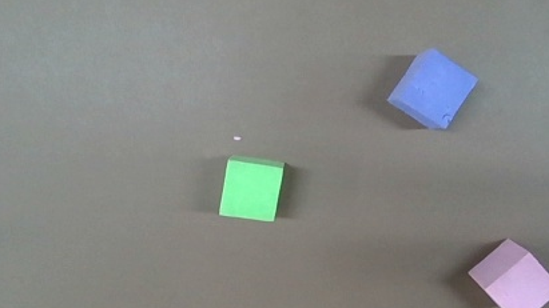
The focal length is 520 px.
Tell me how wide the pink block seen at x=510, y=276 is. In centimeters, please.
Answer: Around 7.8 cm.
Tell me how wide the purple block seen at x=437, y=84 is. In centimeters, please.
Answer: Around 6.6 cm.
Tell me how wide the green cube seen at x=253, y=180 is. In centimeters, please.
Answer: Around 5.6 cm.
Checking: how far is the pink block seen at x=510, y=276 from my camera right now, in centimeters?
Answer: Around 55.9 cm.
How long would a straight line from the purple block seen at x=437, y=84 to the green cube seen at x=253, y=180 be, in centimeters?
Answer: Around 21.4 cm.
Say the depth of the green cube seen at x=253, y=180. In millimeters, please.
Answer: Around 547 mm.
